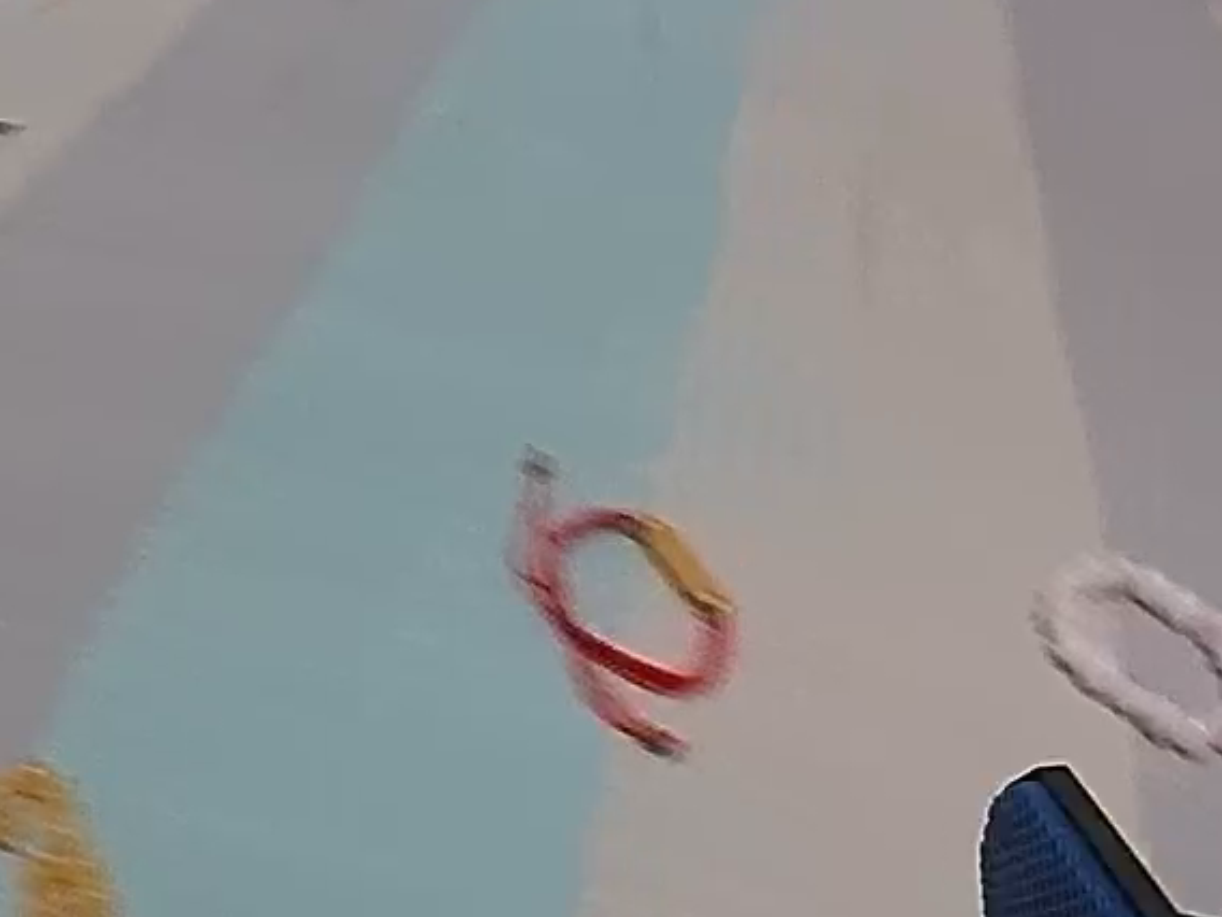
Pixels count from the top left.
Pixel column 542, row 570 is 0.0 cm above the bed.
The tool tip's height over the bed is 18.1 cm.
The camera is 29.4 cm above the bed.
